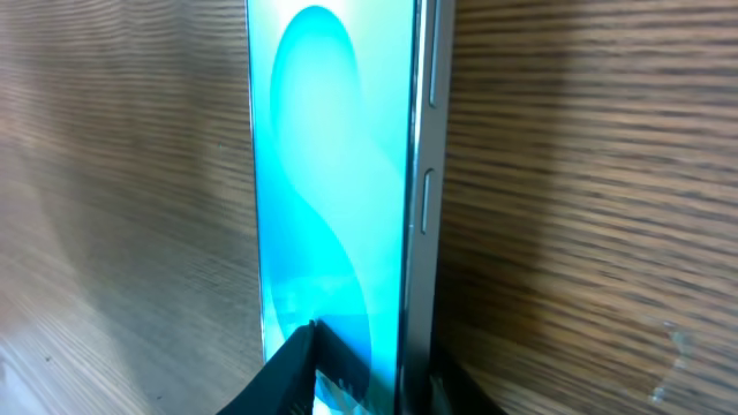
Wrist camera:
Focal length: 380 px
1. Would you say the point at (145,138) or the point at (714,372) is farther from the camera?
point at (145,138)
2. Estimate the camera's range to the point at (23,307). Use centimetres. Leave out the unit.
28.5
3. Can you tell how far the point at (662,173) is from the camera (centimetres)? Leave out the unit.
6.8
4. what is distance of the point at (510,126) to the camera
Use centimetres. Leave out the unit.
7.9
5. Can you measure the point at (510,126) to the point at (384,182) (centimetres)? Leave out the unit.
3.1
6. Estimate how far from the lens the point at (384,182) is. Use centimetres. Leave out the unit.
7.1
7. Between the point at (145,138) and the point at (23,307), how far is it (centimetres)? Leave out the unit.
24.3
